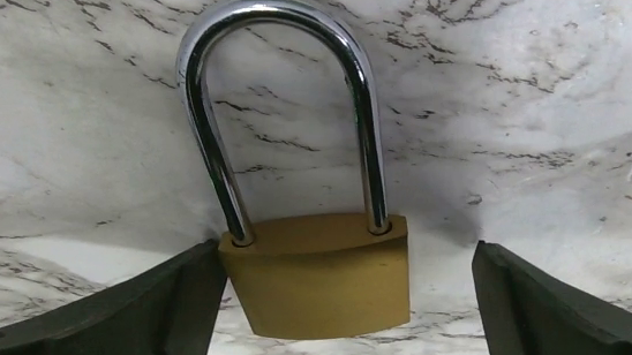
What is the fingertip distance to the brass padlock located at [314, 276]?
The brass padlock is located 1.6 cm from the end effector's fingertips.
